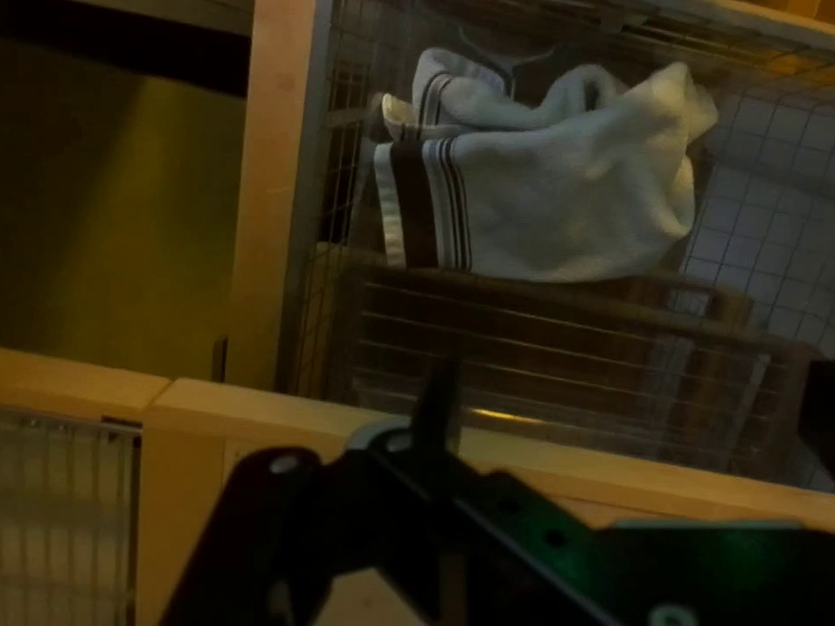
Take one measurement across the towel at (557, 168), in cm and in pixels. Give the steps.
Real size ≈ 28.3 cm
Endpoints: (374, 158), (692, 176)
Size in the image = √((692 - 374)² + (176 - 158)²) = 319 px
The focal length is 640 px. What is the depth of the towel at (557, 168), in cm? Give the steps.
Depth = focal length · real size / size in the image = 640 · 28.3 / 319 = 56.8 cm
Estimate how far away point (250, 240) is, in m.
0.452
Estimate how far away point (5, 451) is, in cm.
36.6
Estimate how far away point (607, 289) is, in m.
0.698
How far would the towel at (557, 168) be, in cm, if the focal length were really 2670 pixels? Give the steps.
Depth = focal length · real size / size in the image = 2670 · 28.3 / 319 = 236.9 cm
